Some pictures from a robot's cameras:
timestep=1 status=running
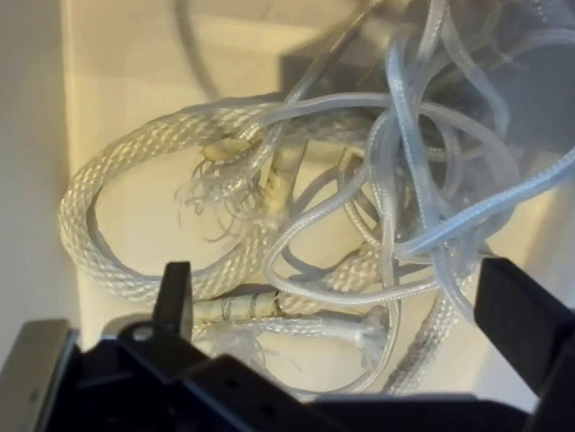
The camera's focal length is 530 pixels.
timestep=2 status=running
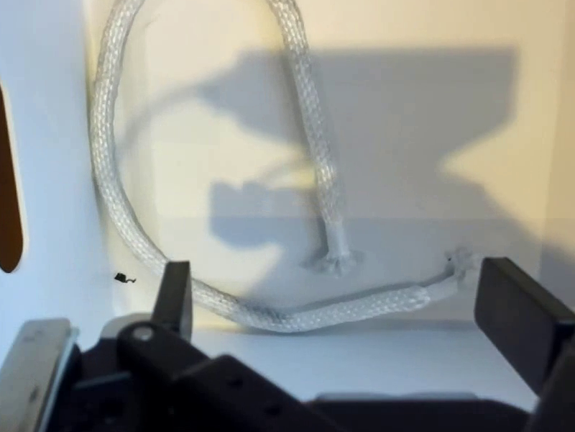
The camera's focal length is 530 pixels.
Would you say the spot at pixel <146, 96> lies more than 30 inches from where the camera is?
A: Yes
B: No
B
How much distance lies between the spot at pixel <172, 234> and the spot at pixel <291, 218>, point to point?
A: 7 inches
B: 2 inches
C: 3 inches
C
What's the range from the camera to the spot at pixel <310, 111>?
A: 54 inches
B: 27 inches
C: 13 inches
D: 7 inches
C
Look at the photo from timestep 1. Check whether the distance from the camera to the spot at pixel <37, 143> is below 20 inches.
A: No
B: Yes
B
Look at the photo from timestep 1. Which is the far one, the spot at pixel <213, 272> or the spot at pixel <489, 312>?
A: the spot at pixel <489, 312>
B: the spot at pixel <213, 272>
B
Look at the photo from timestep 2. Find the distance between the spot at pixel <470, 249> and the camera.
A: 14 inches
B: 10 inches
A
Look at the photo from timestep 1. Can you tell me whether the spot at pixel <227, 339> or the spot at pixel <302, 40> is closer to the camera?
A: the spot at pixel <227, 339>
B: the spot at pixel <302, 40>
B
